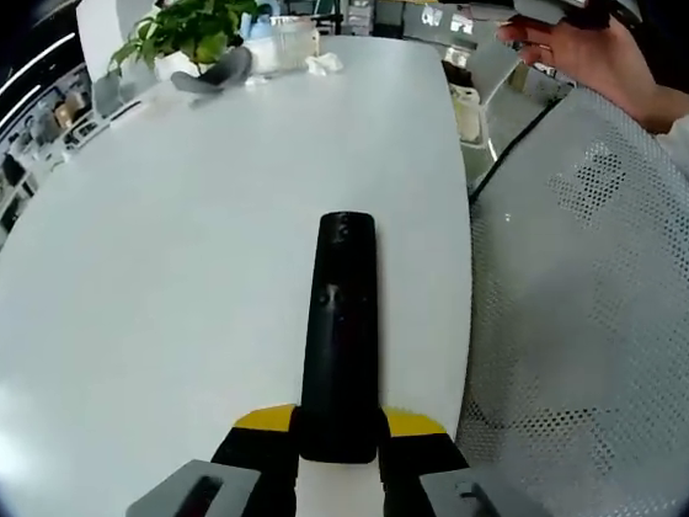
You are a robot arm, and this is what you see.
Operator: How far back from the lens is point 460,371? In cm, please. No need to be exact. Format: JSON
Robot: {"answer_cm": 13}
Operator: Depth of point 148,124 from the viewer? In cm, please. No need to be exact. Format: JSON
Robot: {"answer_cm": 37}
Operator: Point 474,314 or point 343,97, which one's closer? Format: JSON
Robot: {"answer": "point 474,314"}
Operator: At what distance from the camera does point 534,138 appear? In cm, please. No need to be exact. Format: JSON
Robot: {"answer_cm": 15}
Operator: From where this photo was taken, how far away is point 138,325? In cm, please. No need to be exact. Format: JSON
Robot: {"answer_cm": 14}
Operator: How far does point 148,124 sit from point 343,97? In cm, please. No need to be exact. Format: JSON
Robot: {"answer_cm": 40}
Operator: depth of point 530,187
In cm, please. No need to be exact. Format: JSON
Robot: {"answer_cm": 16}
